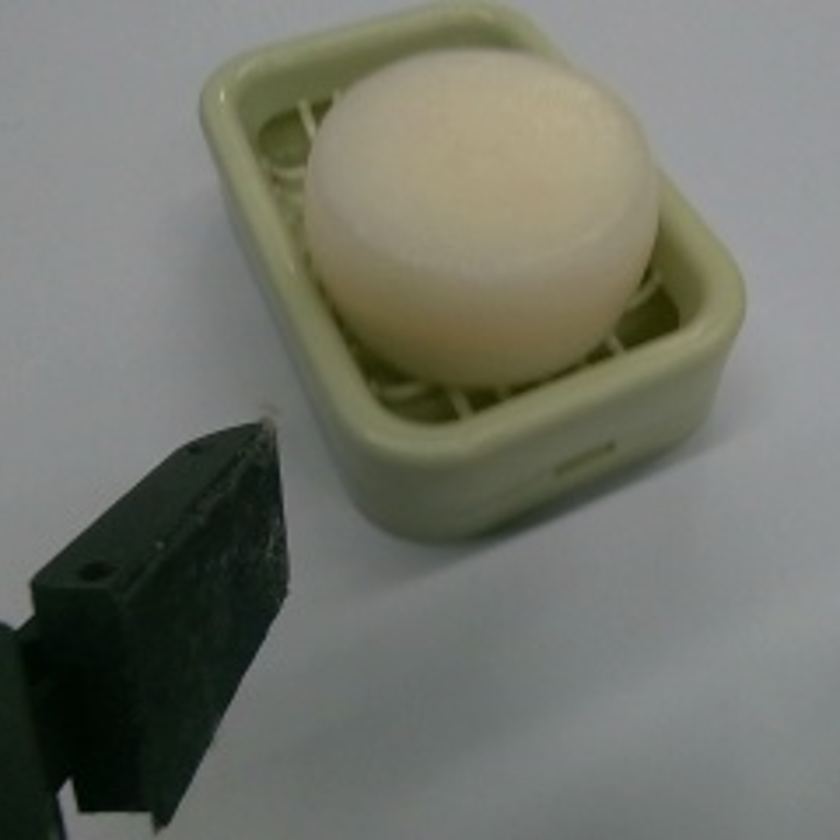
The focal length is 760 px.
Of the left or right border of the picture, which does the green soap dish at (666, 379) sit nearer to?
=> right
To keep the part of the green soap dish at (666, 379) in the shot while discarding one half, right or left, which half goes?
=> left
